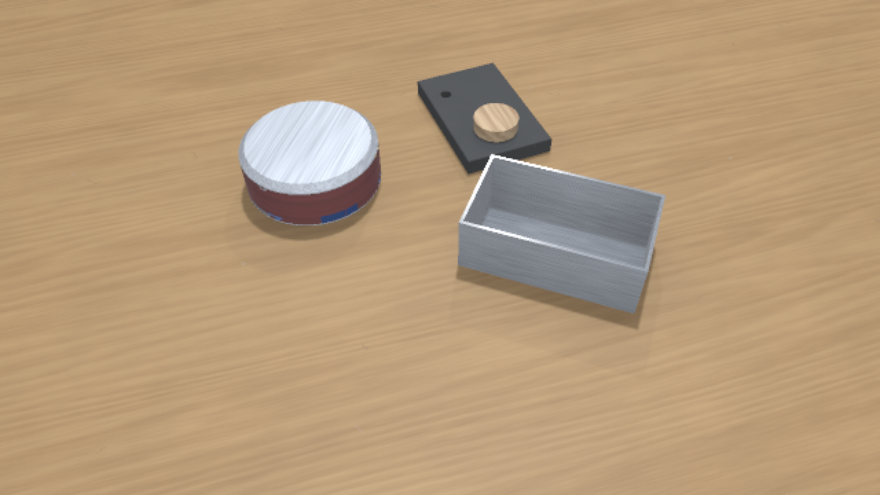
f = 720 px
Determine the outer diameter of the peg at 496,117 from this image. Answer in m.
Approximately 0.03 metres.

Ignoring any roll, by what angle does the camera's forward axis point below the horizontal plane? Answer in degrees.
Approximately 49°.

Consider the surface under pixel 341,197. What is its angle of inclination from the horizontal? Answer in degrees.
Approximately 90°.

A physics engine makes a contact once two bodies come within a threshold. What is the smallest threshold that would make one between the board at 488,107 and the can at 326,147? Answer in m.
Approximately 0.05 metres.

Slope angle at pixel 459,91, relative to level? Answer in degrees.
Approximately 0°.

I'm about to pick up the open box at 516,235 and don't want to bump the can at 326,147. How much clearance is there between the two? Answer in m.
Approximately 0.07 metres.

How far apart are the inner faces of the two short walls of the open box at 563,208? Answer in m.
Approximately 0.10 metres.

